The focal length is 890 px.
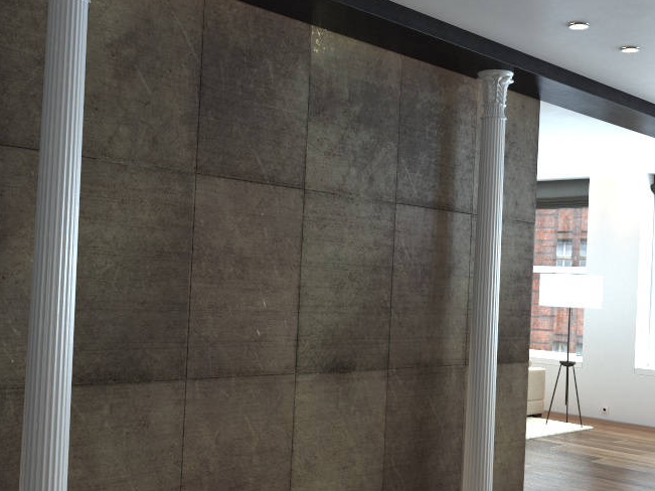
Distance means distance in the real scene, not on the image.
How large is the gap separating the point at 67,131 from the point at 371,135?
6.96 ft

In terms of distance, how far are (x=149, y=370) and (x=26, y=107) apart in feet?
4.29

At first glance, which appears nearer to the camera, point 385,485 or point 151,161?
point 151,161

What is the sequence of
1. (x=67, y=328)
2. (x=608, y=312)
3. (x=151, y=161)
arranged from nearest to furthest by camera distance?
(x=67, y=328)
(x=151, y=161)
(x=608, y=312)

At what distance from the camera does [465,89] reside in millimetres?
5877

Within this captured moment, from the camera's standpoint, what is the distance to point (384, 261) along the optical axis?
5.34 meters

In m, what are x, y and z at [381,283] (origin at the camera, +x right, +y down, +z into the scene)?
(0.32, 0.23, 5.32)

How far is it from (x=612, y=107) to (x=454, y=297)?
200 cm

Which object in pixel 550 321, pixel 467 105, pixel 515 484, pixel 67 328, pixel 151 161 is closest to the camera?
pixel 67 328

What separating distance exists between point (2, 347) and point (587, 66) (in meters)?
4.05

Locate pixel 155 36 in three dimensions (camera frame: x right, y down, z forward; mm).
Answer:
(-802, -974, 4213)

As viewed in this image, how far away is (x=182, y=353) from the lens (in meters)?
4.32

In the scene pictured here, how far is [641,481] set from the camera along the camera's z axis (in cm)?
720

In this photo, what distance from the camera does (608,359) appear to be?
35.1 feet

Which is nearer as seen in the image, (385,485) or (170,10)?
(170,10)

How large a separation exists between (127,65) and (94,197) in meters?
0.63

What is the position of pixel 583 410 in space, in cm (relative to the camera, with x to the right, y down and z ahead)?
(315, 203, 1088)

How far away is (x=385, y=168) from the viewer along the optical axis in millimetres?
5336

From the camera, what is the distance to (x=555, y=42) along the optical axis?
210 inches

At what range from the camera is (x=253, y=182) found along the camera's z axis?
15.2ft

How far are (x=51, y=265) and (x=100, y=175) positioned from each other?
2.02ft

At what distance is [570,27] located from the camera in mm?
4982

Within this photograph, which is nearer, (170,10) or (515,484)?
(170,10)
